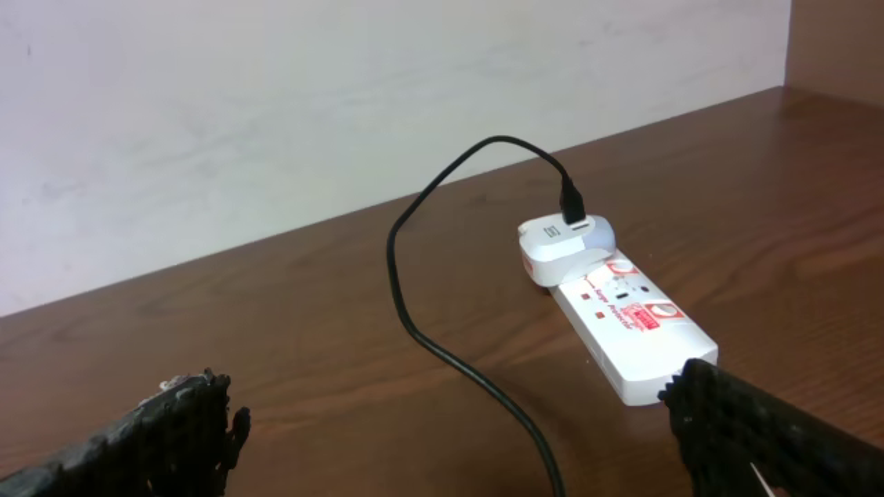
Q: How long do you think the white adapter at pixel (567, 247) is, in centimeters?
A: Probably 7.2 cm.
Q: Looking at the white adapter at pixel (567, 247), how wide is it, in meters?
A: Somewhere near 0.051 m.
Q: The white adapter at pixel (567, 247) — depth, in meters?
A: It's roughly 0.334 m from the lens.
